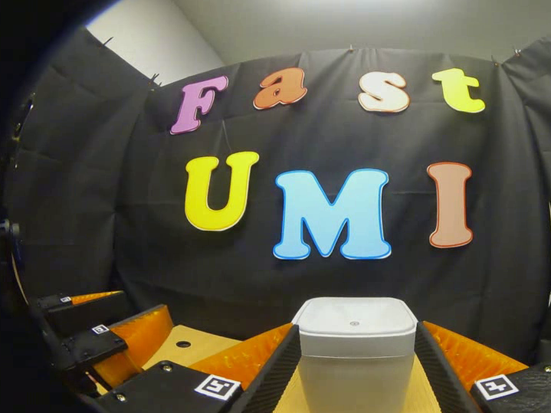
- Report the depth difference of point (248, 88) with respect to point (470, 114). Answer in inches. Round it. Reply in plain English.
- How much farther point (248, 88) is than point (470, 114) from the camera: 13 inches.
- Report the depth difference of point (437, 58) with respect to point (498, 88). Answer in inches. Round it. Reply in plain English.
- How much farther point (437, 58) is than point (498, 88) from the camera: 6 inches.
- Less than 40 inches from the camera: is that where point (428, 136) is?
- Yes
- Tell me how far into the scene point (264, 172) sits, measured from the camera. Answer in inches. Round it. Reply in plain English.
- Point (264, 172) sits 32 inches from the camera.
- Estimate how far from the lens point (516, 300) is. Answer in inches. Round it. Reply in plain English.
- The estimated depth of point (516, 300) from the camera is 17 inches.
